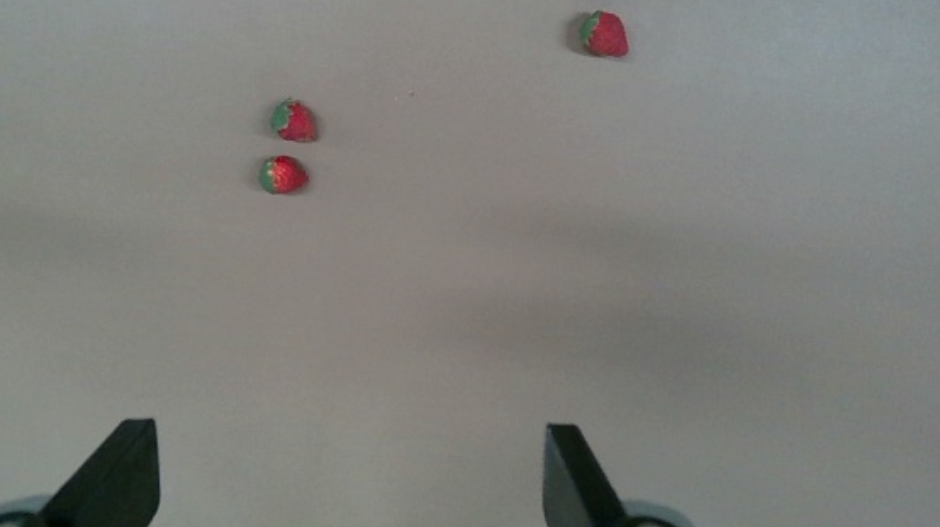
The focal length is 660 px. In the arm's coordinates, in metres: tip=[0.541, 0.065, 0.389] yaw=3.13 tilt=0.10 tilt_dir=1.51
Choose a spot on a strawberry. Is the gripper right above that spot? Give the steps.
Strawberry: at (603, 31)
Going straight down, the gripper lands at: (386, 169)
Gap right in the image ≈ 0.167 m
Gap up in the image ≈ 0.111 m
Image right, in the arm's axes = (cos(yaw), sin(yaw)) = (cos(3.13), sin(3.13)) = (-1.000, 0.012)
Image up, in the arm's axes = (-sin(yaw), cos(yaw)) = (-0.012, -1.000)
Move = gap right × image right + gap up × image up = 0.167 × (-1.000, 0.012) + 0.111 × (-0.012, -1.000) = (-0.168, -0.109) m
New position = tip + move = (0.541, 0.065) + (-0.168, -0.109) = (0.373, -0.044) m
Distance to move = √((-0.168)² + (-0.109)²) = 0.200 m
Lined up (within 0.02 m)? 0.200 ≥ 0.02, so no
